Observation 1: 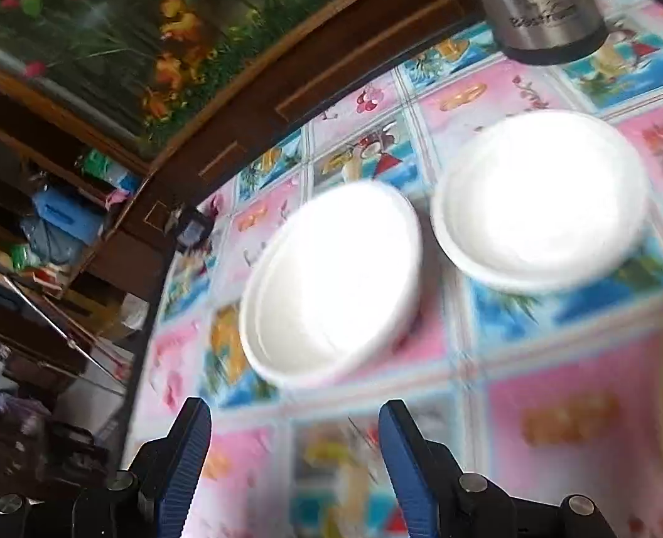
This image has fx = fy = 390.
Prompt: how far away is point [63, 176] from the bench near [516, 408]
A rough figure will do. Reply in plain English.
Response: The distance is about 1702 mm.

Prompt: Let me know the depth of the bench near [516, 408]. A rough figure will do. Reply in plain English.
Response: Its depth is about 180 mm.

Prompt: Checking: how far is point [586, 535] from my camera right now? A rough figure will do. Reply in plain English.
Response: It's 50 mm away.

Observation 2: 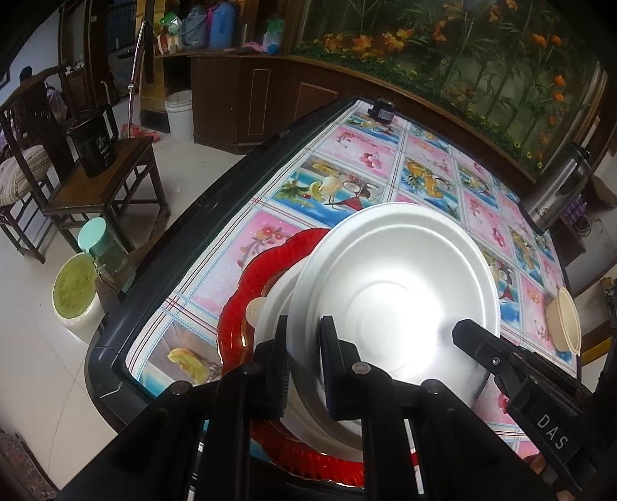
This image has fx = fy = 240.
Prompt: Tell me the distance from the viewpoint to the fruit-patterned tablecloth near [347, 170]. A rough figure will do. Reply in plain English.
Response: About 335 mm from the camera.

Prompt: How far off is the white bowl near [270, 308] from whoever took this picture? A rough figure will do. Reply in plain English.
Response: Its depth is about 143 mm.

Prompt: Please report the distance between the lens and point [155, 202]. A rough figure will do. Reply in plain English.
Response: Its depth is about 1024 mm.

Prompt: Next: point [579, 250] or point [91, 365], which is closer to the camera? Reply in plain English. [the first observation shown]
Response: Point [579, 250], by the look of it.

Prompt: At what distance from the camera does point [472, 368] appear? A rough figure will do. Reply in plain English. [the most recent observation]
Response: It's roughly 111 mm from the lens.

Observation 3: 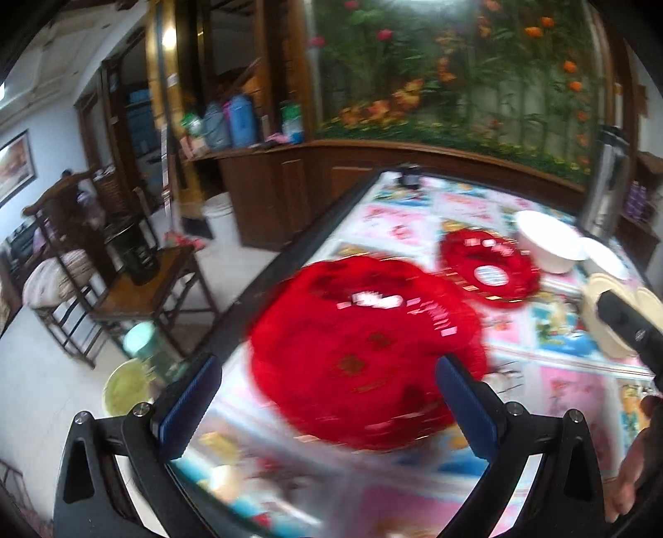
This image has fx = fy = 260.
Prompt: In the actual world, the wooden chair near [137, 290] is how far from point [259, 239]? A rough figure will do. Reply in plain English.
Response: About 1042 mm apart.

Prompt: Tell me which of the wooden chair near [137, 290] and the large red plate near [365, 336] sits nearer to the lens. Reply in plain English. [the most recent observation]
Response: The large red plate is the nearer one.

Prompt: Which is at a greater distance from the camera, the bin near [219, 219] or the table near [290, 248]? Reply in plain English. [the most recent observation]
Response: The bin is the more distant one.

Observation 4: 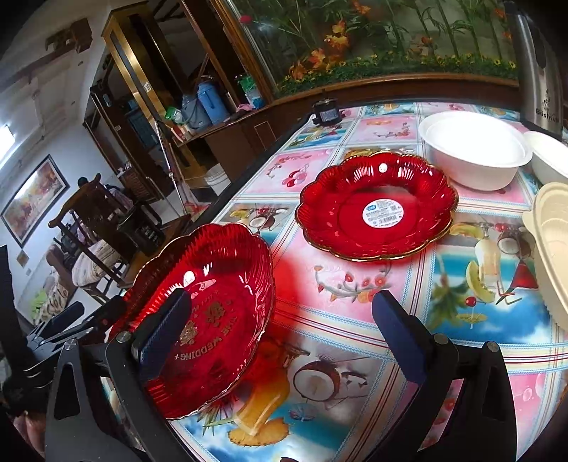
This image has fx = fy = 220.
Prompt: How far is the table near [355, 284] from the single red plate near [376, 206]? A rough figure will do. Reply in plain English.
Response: approx 93 mm

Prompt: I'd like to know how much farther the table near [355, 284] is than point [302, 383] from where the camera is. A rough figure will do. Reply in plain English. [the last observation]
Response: Something like 41 mm.

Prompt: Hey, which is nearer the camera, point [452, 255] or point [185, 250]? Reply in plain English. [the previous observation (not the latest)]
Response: Point [452, 255] is nearer.

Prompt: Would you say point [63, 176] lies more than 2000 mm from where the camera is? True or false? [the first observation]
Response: False

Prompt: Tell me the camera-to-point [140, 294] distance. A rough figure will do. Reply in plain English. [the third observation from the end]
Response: I'd say 178 mm.

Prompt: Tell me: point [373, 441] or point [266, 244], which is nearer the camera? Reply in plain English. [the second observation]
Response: It's point [373, 441].

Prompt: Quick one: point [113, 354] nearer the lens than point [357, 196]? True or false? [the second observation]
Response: True

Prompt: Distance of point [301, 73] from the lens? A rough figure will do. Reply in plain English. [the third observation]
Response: Its depth is about 1070 mm.

